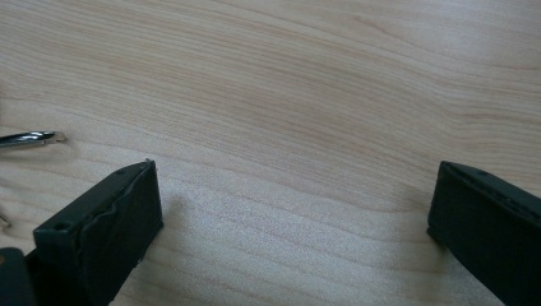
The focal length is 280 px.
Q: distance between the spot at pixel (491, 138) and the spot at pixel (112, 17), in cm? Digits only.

18.6

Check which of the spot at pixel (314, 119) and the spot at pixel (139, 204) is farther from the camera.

spot at pixel (314, 119)

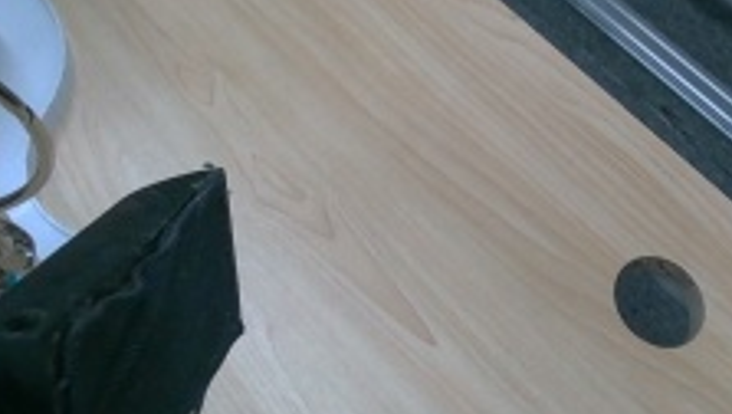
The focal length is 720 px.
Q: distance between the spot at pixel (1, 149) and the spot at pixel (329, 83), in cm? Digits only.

15.7

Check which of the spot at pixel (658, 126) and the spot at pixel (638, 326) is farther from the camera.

spot at pixel (658, 126)

